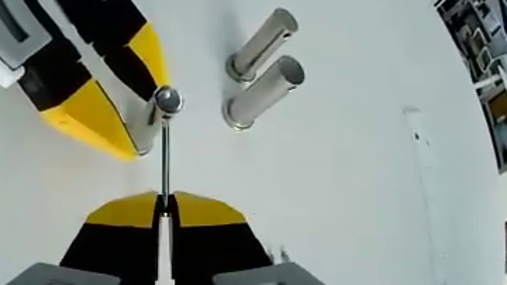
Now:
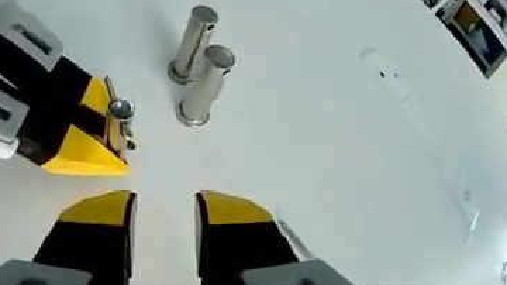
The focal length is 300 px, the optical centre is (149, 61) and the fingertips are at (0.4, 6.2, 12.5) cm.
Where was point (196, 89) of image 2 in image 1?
[253, 93]
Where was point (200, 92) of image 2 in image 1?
[257, 97]
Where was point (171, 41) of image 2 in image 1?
[238, 33]
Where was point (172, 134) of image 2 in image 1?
[212, 130]
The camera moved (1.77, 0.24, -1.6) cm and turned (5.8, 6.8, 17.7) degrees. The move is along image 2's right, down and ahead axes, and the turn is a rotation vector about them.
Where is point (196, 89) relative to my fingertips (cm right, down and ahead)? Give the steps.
In image 1: (253, 93)
Lens distortion: too large to triangulate
Depth ≈ 19.5 cm
Right of the camera = (x − centre x) × depth ÷ focal length = (196 − 149) × 19.5 ÷ 300 = 3.1 cm
Down from the camera = (y − centre y) × depth ÷ focal length = (89 − 61) × 19.5 ÷ 300 = 1.8 cm
Offset = (right, down, depth) − fingertips = (3.1, 1.8, 19.5) − (0.4, 6.2, 12.5) = (2.7, -4.4, 7.0) cm
Between the fingers? no
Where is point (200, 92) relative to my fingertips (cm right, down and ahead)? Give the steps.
In image 1: (257, 97)
Lens distortion: too large to triangulate
Depth ≈ 19.3 cm
Right of the camera = (x − centre x) × depth ÷ focal length = (200 − 149) × 19.3 ÷ 300 = 3.3 cm
Down from the camera = (y − centre y) × depth ÷ focal length = (92 − 61) × 19.3 ÷ 300 = 2.0 cm
Offset = (right, down, depth) − fingertips = (3.3, 2.0, 19.3) − (0.4, 6.2, 12.5) = (2.9, -4.2, 6.8) cm
Between the fingers? no
